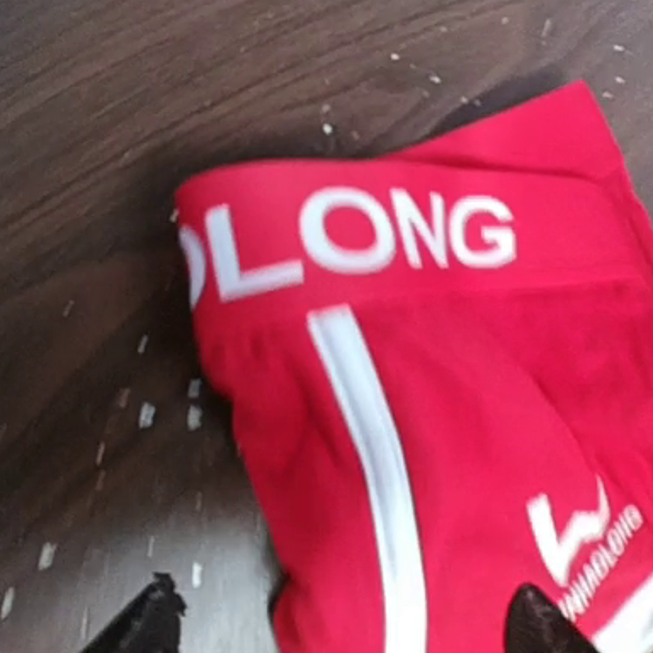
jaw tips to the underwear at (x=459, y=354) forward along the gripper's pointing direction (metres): 0.057
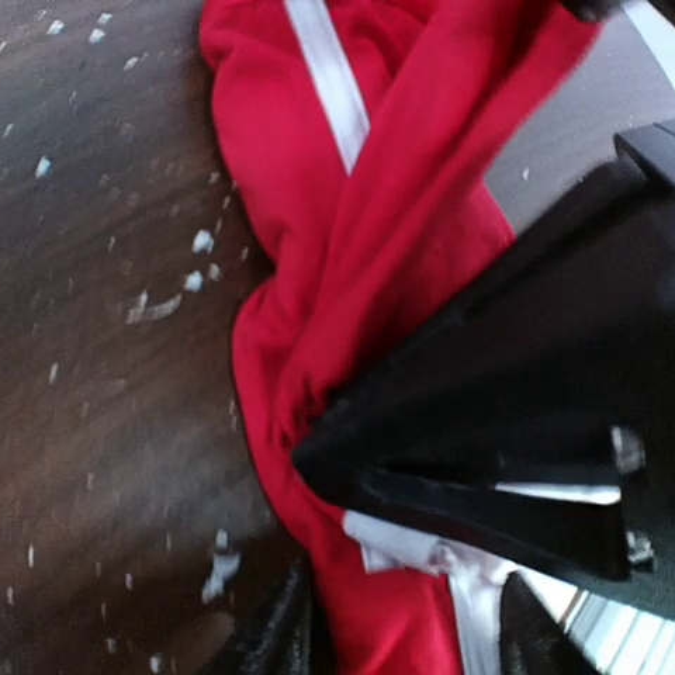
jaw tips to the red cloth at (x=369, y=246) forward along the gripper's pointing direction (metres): 0.029
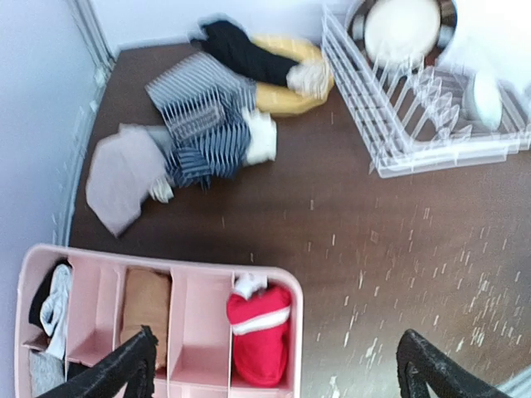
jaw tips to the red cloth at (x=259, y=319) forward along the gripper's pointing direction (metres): 0.110
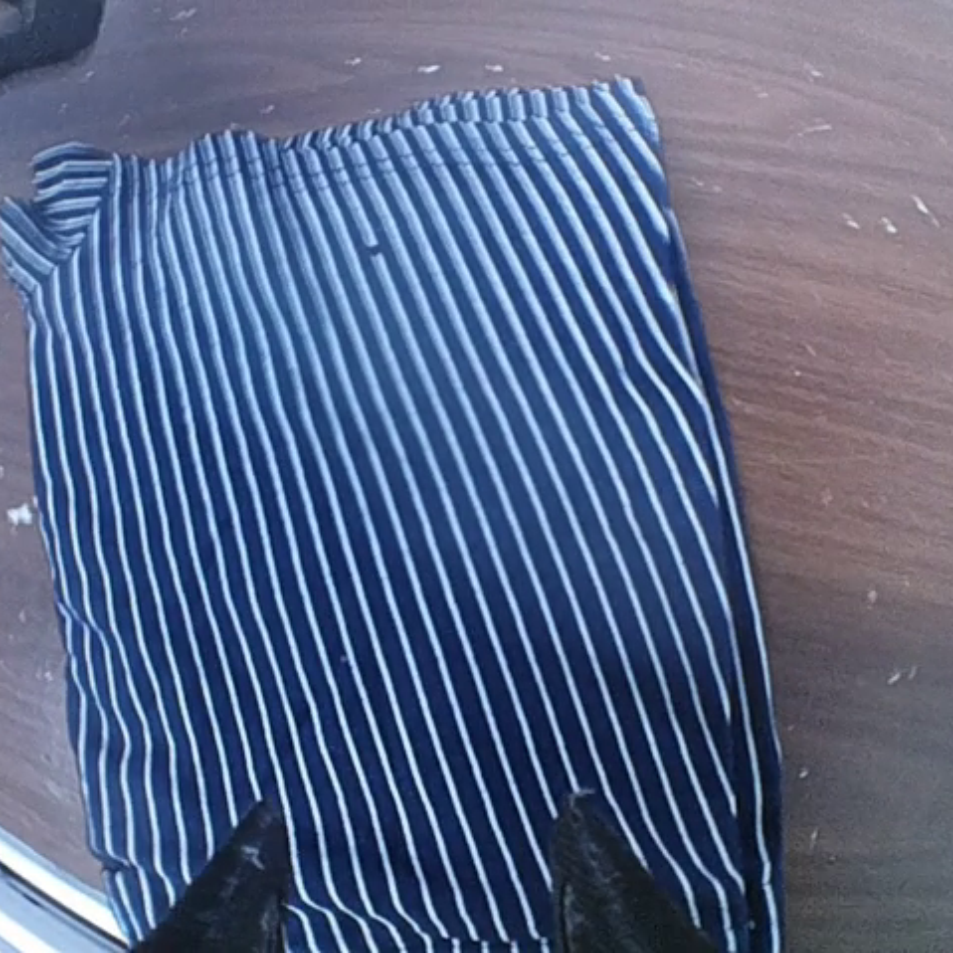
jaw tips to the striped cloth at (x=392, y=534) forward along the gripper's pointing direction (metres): 0.076
